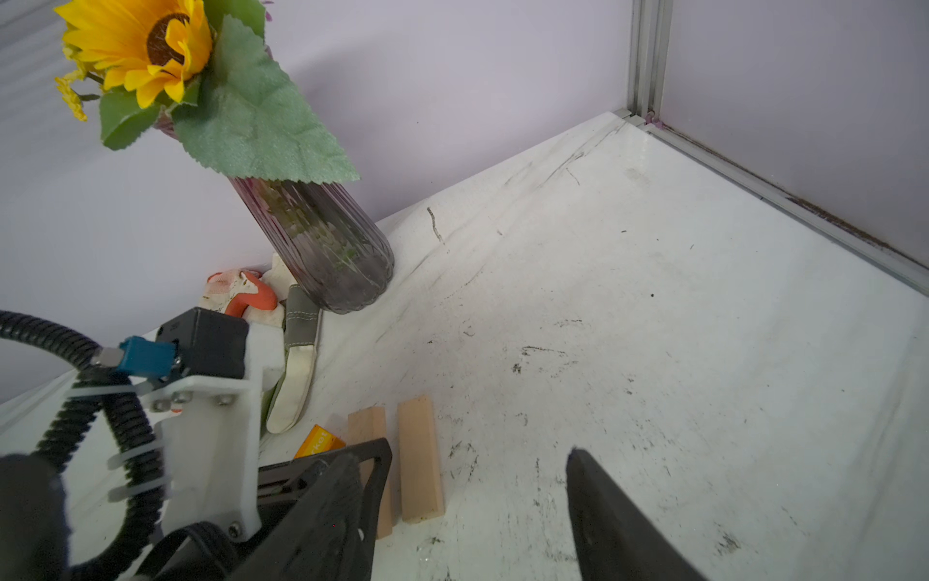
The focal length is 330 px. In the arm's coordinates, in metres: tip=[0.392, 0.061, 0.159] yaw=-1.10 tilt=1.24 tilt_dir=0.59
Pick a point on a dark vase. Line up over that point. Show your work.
Dark vase: at (332, 252)
Going straight down, the gripper lands at: (537, 539)
Gap right in the picture ≈ -0.146 m
Gap up in the picture ≈ 0.205 m
Picture right, in the arm's axes = (cos(yaw), sin(yaw)) = (cos(-1.10), sin(-1.10)) = (0.454, -0.891)
Picture up, in the arm's axes = (-sin(yaw), cos(yaw)) = (0.891, 0.454)
Move = gap right · picture right + gap up · picture up = -0.146 · (0.454, -0.891) + 0.205 · (0.891, 0.454) = (0.116, 0.223) m
Goal = tip + move = (0.392, 0.061) + (0.116, 0.223) = (0.508, 0.284) m
Distance to move = √(0.116² + 0.223²) = 0.251 m
Already lined up (within 0.02 m)? 0.251 ≥ 0.02, so no
